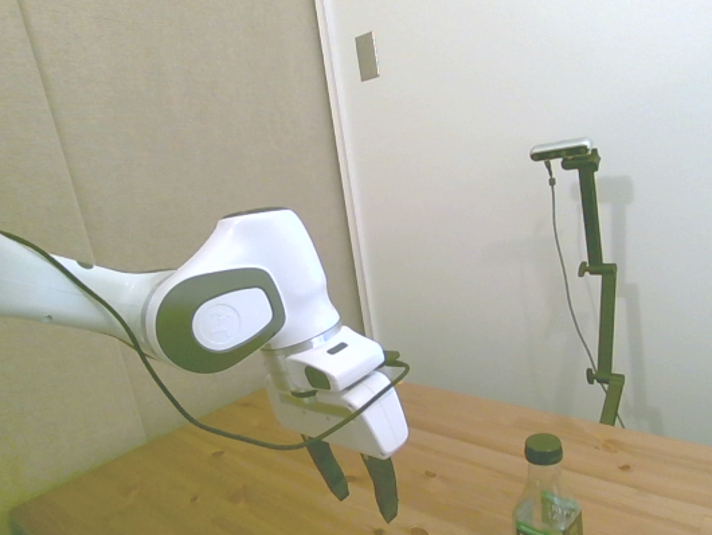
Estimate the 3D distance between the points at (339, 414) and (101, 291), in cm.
25.4
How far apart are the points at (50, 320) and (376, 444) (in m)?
0.314
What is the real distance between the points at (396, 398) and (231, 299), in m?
0.178
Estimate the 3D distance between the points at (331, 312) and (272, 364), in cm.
7.8
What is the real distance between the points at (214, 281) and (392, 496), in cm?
29.3
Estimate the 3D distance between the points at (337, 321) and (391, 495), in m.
0.193
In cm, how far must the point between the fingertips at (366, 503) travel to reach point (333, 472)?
5.2
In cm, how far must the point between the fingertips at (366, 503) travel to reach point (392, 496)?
5.5
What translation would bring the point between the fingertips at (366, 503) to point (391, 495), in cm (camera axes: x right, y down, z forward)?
2.9, -2.5, -4.2
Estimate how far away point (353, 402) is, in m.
0.477
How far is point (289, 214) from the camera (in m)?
0.496
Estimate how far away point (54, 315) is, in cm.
46.5
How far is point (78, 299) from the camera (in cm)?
47.7
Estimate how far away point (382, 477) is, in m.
0.537
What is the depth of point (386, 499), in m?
0.547
